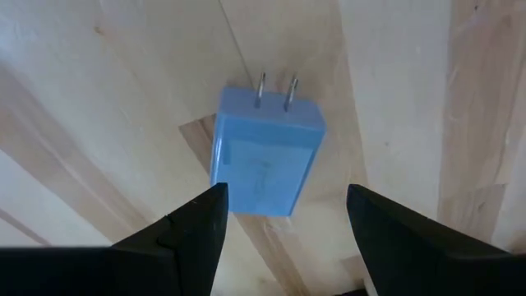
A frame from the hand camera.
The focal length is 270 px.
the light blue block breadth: 1.7 inches
